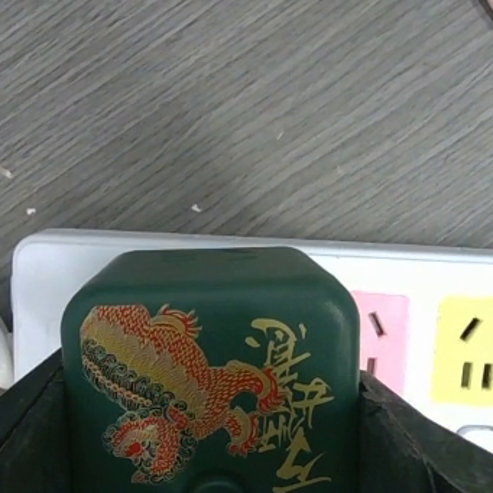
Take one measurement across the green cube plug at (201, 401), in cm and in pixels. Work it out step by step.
Actual size ~ 5.3 cm
Edge pixels: (68, 407), (356, 396)
Size in the image = sqrt((356 - 68)**2 + (407 - 396)**2) = 288 px
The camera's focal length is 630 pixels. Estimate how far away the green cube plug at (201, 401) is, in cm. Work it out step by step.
Depth = focal length * actual size / size in the image = 630 * 5.3 / 288 = 11.6 cm
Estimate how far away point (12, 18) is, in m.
0.200
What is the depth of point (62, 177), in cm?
20.9
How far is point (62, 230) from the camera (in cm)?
20.4
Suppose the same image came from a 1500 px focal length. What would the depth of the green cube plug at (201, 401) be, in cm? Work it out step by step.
Depth = focal length * actual size / size in the image = 1500 * 5.3 / 288 = 27.6 cm
